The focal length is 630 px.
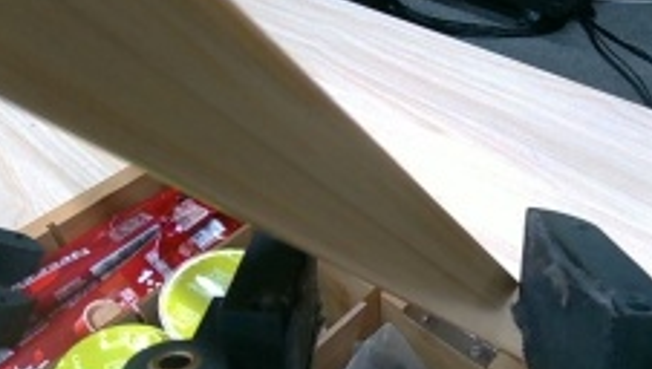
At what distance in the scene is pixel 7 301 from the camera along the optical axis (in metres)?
0.228

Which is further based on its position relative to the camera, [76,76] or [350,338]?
[350,338]

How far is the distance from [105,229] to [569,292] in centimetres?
24.9

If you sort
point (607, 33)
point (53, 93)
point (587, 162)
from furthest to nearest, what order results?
point (607, 33) > point (587, 162) > point (53, 93)

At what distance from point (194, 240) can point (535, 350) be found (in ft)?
0.674

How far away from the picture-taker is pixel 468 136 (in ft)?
1.427

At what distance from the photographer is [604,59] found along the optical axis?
1.662m

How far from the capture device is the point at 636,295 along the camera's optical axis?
0.070m

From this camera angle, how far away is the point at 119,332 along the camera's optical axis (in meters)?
0.241

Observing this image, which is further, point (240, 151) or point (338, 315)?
point (338, 315)

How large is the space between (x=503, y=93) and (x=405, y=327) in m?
0.288

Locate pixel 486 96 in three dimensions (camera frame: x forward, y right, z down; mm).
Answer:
(472, 122, -66)

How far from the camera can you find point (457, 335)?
0.225 metres

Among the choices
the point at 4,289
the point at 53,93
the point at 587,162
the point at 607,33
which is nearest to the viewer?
the point at 53,93

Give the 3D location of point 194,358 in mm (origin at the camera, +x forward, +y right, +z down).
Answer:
(69, -14, 19)

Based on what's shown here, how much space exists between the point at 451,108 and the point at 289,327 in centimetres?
40.9

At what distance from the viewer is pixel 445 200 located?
38.8cm

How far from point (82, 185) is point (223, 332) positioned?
0.394 m

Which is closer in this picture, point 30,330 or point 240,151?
point 240,151

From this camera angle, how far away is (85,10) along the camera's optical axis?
45 millimetres

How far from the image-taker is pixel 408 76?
502 mm

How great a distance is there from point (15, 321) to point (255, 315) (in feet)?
0.640

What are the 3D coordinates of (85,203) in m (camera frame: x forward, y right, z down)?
(0.303, -0.113, 0.009)
